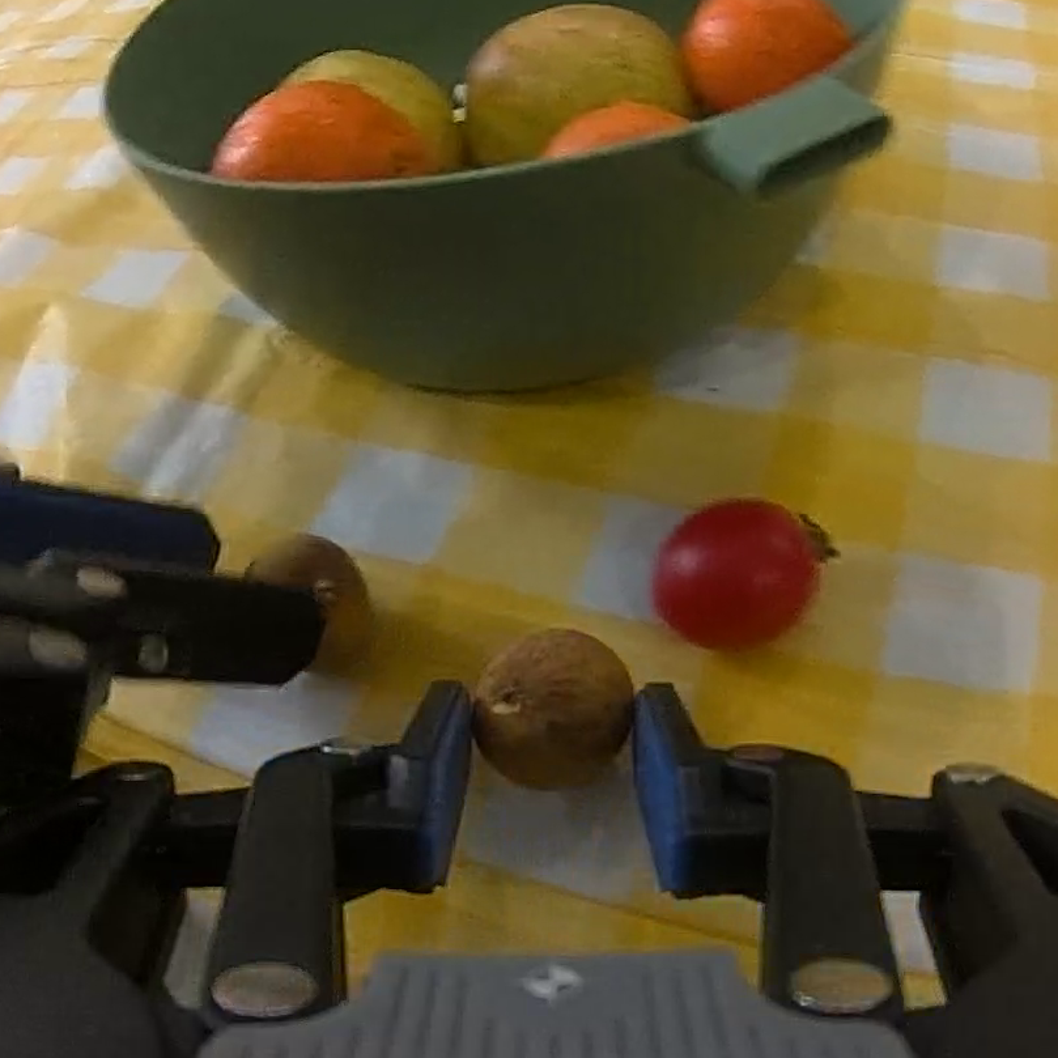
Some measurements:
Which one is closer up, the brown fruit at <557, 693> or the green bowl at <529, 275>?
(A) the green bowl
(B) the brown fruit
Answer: B
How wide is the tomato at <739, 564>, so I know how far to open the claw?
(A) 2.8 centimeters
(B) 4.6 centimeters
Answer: A
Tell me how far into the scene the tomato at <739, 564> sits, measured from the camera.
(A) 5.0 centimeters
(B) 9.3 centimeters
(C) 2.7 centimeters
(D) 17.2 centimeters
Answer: D
